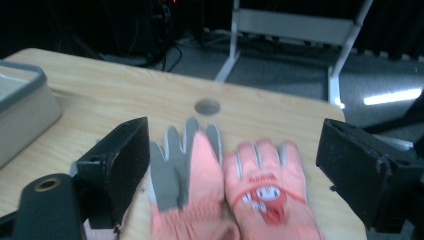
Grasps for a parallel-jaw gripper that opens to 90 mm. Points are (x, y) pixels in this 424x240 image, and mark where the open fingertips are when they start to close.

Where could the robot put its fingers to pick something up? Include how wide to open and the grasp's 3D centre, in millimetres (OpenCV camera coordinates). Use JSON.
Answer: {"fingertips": [[174, 150], [234, 157]], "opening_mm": 82, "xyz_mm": [-10, 45, 286]}

